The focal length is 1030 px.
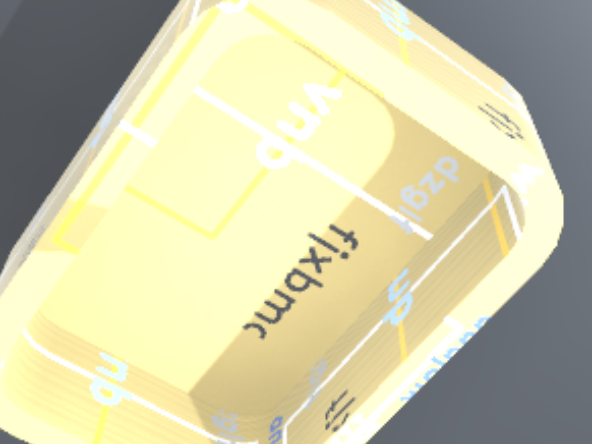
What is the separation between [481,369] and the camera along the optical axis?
0.243 metres

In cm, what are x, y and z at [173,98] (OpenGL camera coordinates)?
(-2.0, 2.0, -17.2)

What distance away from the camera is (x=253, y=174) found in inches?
8.38

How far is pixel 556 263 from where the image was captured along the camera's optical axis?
0.227 m

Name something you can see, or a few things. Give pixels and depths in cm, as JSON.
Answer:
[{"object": "tray", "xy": [265, 241], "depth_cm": 22.1}]

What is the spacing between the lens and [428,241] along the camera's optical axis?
22.1cm

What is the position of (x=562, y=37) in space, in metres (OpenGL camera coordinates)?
(0.052, 0.036, -0.199)

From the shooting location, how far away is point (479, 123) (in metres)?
0.174

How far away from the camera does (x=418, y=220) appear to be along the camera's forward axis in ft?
0.715

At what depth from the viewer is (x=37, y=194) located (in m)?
0.220

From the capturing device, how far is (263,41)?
19.8 centimetres
